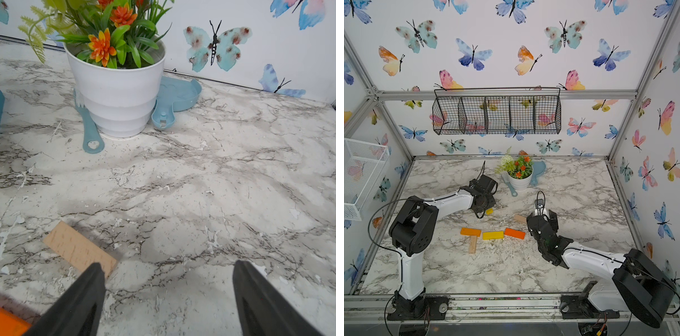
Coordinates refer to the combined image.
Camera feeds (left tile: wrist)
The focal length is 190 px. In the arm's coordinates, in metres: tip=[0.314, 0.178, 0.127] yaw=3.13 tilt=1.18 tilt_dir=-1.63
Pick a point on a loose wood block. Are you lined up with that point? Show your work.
Loose wood block: pixel (80, 248)
Where the gripper would land if lowered vertically: (149, 306)
Gap right in the image: about -0.073 m
Gap up in the image: about 0.041 m
Image right, in the arm's axes = (cos(yaw), sin(yaw)) = (cos(3.13), sin(3.13)) = (-1.000, 0.012)
Image up, in the arm's axes = (-sin(yaw), cos(yaw)) = (-0.012, -1.000)
Move = gap right * image right + gap up * image up = -0.073 * (-1.000, 0.012) + 0.041 * (-0.012, -1.000) = (0.073, -0.042) m
Target = tip + move = (0.314, 0.178) + (0.073, -0.042) = (0.387, 0.136) m
Distance to move = sqrt(0.073^2 + (-0.042)^2) = 0.084 m
Lined up (within 0.02 m)? 0.084 >= 0.02, so no
